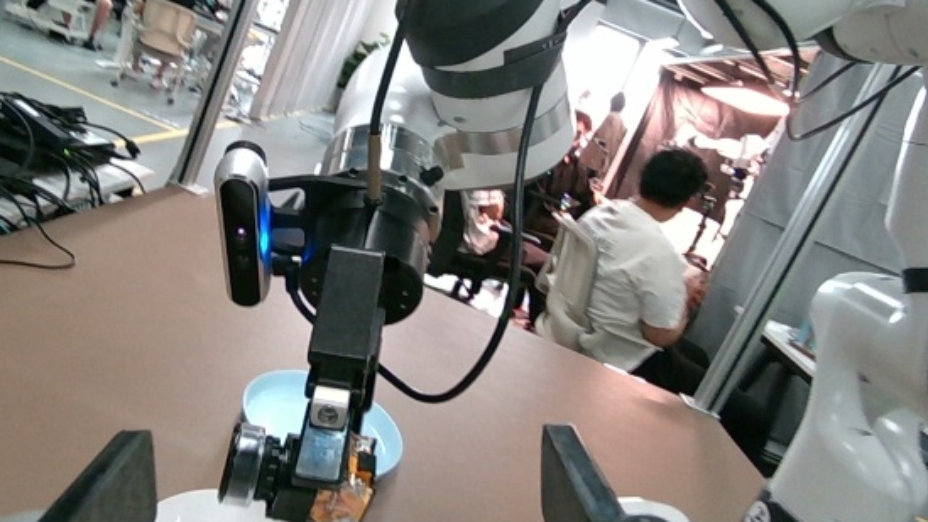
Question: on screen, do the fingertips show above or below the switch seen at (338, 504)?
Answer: above

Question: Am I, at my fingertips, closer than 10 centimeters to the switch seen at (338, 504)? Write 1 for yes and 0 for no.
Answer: 0

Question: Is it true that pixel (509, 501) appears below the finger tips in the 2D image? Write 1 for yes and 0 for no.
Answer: 1

